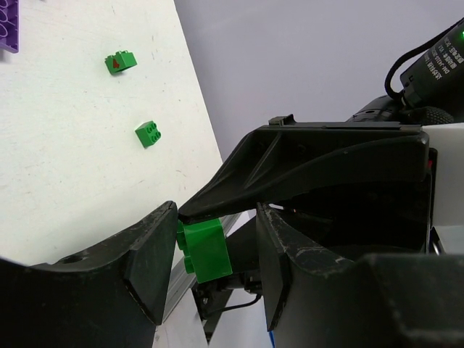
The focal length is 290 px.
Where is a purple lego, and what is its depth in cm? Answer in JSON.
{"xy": [13, 19], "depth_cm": 27.9}
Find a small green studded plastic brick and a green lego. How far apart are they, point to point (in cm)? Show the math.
Small green studded plastic brick: pixel (147, 133), depth ≈ 45.6 cm
Green lego: pixel (201, 241), depth ≈ 14.2 cm
Difference in the image plane ≈ 15.3 cm
Depth difference = 45.6 - 14.2 = 31.4 cm
Distance = √(difference in the image plane² + depth difference²) = √(15.3² + 31.4²) = 34.9 cm
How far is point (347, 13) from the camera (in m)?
0.646
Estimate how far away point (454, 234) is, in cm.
34.6
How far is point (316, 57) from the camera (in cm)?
69.0
